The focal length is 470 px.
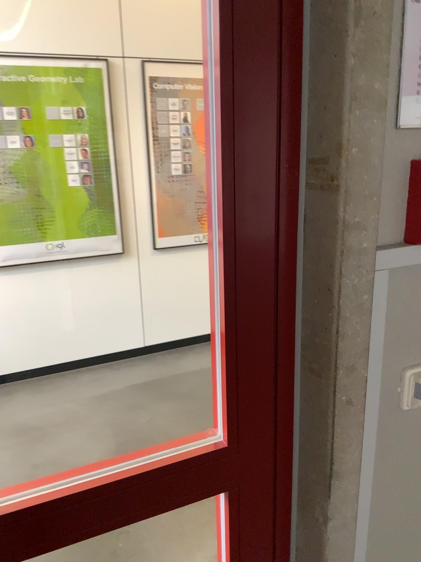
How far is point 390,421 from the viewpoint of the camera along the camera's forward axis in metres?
0.89

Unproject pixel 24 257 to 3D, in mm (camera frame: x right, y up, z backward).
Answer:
(-1245, 120, -3135)

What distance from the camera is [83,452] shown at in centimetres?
254

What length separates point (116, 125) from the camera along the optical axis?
317 cm

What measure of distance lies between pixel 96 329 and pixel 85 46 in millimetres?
1942

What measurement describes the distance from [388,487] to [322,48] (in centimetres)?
82

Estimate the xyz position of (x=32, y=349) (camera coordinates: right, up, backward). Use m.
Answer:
(-1.26, -0.53, -3.33)

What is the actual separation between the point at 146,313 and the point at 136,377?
51cm

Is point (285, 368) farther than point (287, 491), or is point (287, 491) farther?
point (287, 491)

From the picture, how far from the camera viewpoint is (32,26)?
287 centimetres

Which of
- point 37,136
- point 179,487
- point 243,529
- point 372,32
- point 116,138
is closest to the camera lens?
point 372,32

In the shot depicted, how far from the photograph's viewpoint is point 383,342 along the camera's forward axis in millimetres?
832

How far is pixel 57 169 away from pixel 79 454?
1.79 m

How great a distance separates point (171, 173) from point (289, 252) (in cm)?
280

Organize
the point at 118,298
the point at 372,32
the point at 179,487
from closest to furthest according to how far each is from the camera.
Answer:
1. the point at 372,32
2. the point at 179,487
3. the point at 118,298

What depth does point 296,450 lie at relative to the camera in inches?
34.2

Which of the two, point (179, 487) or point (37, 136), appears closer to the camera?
point (179, 487)

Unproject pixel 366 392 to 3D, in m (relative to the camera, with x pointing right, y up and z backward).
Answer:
(0.28, -0.21, -0.82)

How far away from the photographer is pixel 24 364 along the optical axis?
3330mm

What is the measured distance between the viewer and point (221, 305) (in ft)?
2.36

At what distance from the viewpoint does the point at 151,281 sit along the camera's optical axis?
11.7 feet

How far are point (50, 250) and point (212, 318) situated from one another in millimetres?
2683
